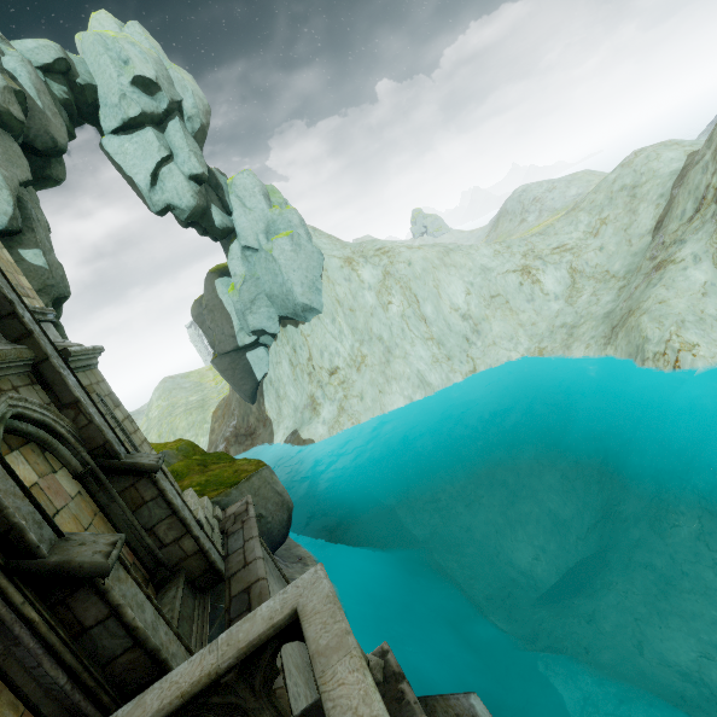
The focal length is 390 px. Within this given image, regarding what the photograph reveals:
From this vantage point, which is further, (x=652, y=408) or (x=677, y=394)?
(x=652, y=408)

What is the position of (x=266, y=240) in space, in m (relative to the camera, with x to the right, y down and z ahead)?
(-6.86, -8.71, 28.49)

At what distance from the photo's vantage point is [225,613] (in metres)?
6.32

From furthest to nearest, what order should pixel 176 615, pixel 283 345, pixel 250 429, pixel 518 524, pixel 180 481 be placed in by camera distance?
pixel 250 429
pixel 283 345
pixel 518 524
pixel 180 481
pixel 176 615

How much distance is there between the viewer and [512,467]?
22.2 meters

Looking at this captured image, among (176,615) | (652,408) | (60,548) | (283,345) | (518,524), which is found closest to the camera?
(60,548)

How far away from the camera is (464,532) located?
21076mm

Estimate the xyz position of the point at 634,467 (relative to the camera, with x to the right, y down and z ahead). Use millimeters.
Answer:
(12054, 4778, 17119)

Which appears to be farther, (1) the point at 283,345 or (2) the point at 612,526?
(1) the point at 283,345

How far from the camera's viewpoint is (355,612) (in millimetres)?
12576

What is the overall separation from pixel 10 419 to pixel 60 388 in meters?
1.08

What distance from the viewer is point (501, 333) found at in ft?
82.4

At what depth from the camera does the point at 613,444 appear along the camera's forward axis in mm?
18404

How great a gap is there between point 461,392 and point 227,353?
19478 millimetres

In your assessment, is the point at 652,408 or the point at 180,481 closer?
the point at 180,481

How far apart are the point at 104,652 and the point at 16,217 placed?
16042 millimetres

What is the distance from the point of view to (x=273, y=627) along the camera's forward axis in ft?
11.5

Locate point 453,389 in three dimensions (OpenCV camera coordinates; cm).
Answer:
(611, 199, 2513)

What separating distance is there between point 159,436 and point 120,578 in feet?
155

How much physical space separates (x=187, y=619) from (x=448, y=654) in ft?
33.1

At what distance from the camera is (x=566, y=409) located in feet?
69.6

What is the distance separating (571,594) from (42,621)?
21.4 m

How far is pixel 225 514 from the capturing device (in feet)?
32.1
